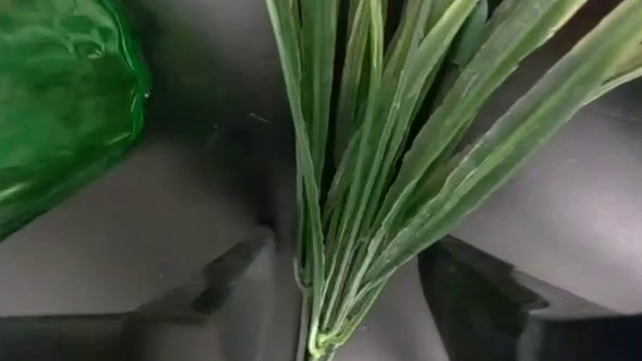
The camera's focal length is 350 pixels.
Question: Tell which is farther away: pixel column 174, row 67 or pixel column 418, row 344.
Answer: Pixel column 418, row 344.

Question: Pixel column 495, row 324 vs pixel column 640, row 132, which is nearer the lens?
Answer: Pixel column 495, row 324.

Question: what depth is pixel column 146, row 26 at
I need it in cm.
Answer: Roughly 7.9 cm.

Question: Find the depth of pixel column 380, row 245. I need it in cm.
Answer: Roughly 9.9 cm.

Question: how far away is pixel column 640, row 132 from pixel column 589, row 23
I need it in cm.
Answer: Roughly 3.0 cm.

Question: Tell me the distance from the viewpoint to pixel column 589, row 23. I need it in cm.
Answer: Roughly 8.4 cm.

